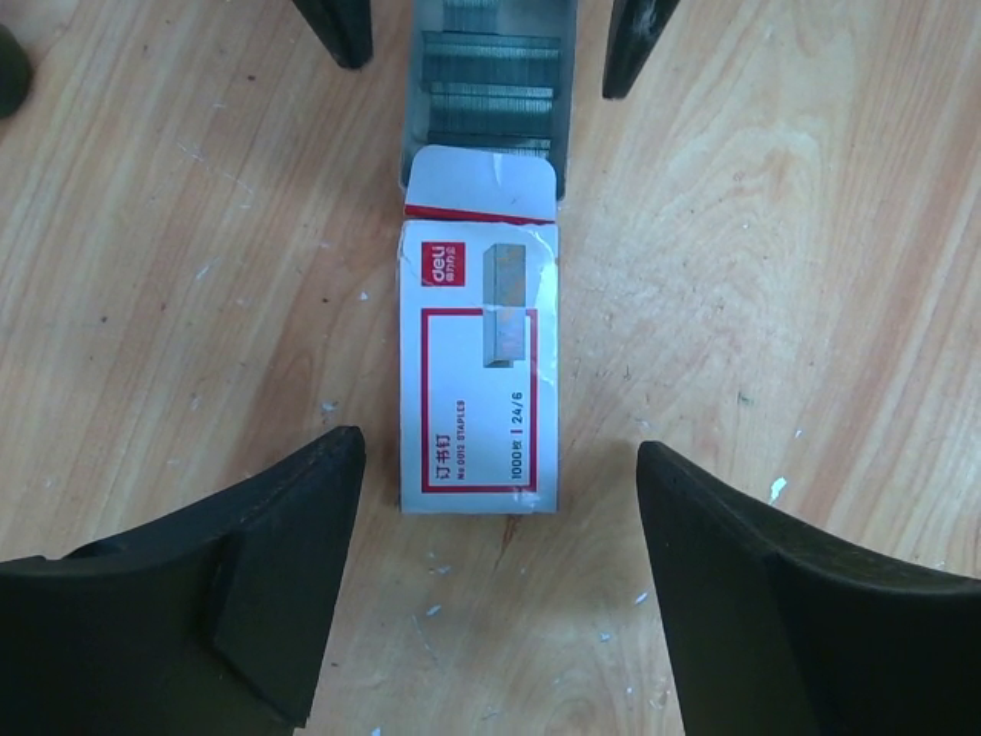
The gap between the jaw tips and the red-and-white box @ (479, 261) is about 2 inches.
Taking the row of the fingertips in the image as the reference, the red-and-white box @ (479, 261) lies above it.
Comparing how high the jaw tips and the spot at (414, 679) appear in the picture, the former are higher.
